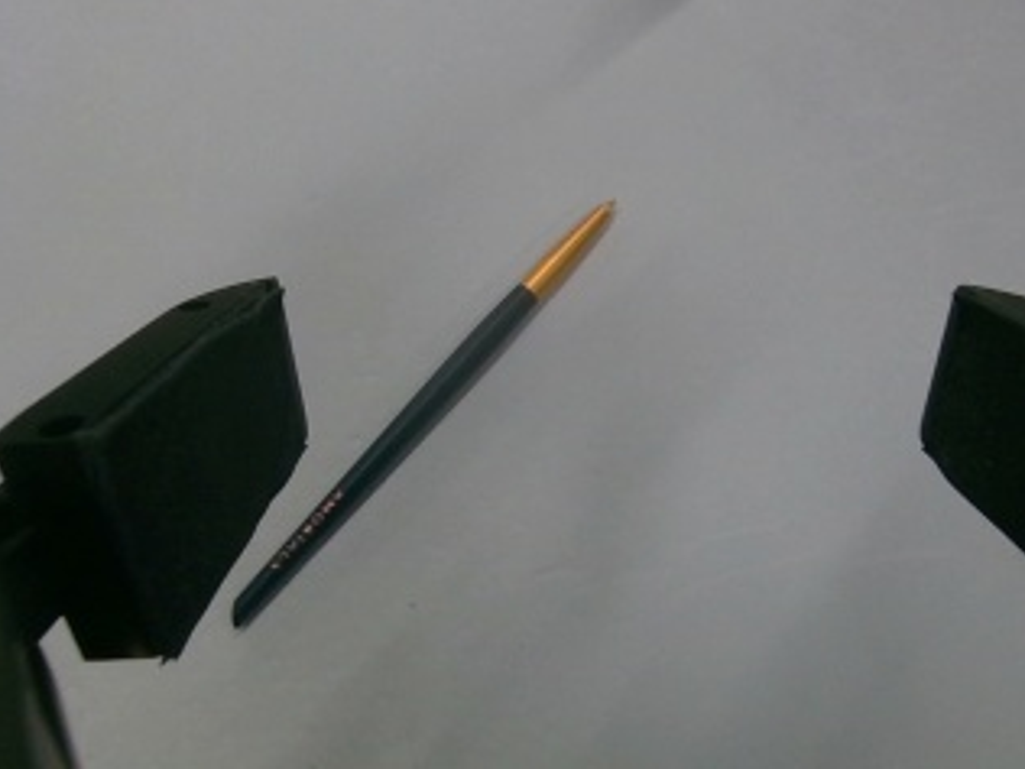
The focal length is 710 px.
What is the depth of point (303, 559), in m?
0.171
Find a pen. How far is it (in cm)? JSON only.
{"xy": [423, 416], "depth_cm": 18.3}
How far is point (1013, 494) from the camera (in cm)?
8.2
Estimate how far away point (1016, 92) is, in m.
0.234
